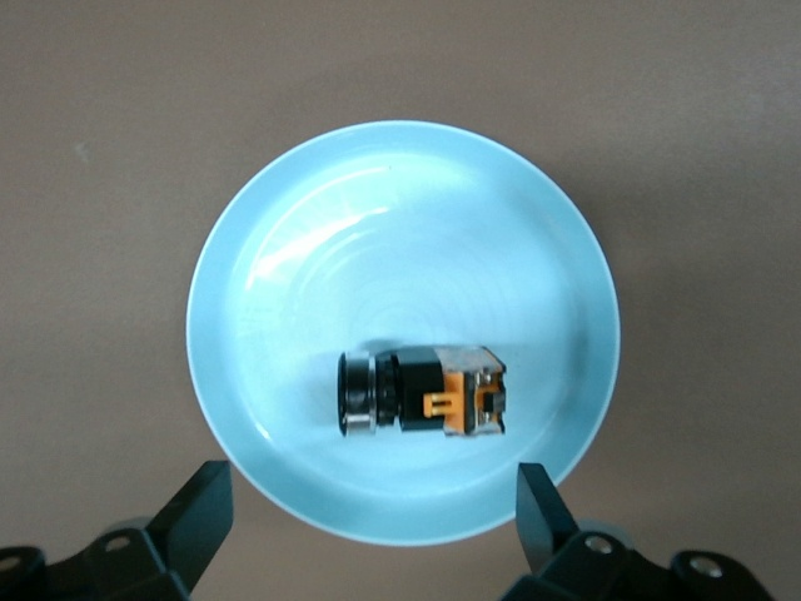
Operator: Is the plate seen at (x=402, y=238) narrow enough for the jaws at an opening of 30 cm? Write 1 for yes and 0 for no.
Robot: 1
Operator: Using the plate seen at (x=402, y=238) as the origin, is the switch up or down along the image's vertical axis?
Robot: down
